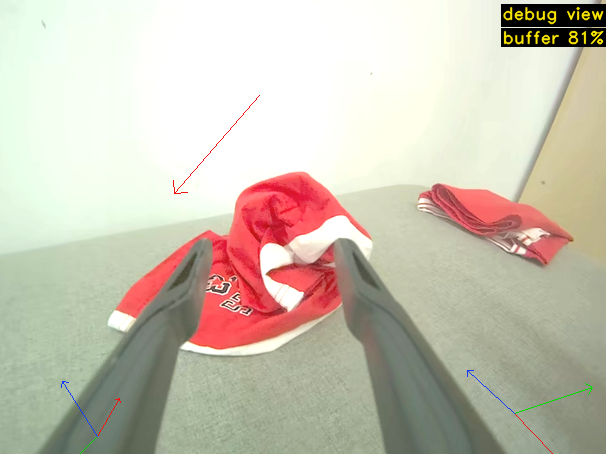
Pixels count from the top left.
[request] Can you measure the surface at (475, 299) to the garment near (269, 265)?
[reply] 225 millimeters.
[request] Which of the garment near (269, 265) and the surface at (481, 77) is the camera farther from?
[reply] The surface at (481, 77).
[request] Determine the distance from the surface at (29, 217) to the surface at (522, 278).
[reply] 704 millimeters.
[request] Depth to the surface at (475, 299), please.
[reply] 331 millimeters.
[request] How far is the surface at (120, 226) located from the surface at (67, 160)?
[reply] 138 millimeters.
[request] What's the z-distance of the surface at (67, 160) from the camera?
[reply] 435 millimeters.
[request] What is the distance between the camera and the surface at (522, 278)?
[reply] 382 millimeters.
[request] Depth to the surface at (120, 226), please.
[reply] 519 millimeters.
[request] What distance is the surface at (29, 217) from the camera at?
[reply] 434 millimeters.
